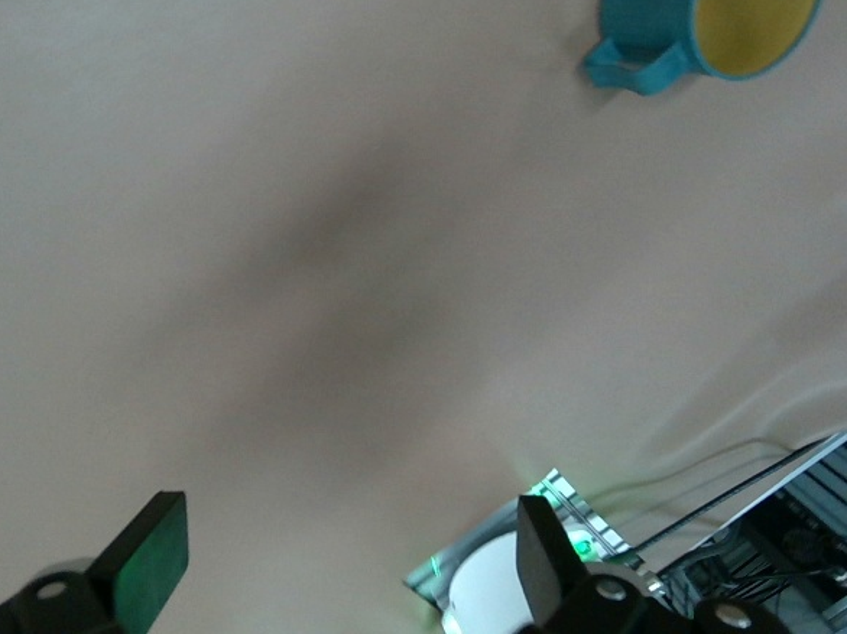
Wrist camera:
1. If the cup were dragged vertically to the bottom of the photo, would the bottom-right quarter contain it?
yes
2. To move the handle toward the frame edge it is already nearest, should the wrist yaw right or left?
left
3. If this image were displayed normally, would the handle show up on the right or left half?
right
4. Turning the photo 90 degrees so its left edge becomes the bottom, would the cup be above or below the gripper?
above
